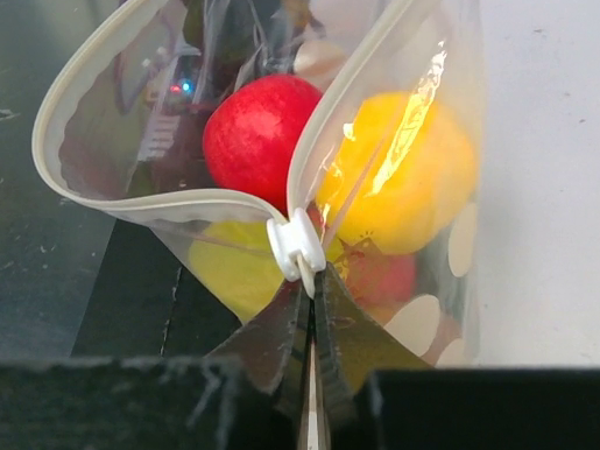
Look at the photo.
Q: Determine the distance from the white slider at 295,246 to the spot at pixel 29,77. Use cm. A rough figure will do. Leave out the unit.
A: 52
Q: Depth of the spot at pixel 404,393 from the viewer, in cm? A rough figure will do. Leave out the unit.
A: 3
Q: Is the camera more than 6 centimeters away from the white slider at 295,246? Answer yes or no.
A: Yes
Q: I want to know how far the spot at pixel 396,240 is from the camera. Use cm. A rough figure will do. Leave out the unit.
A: 18
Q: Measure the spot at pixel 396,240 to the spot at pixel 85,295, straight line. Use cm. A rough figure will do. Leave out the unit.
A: 30
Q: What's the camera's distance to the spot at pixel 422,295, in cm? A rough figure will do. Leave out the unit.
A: 19
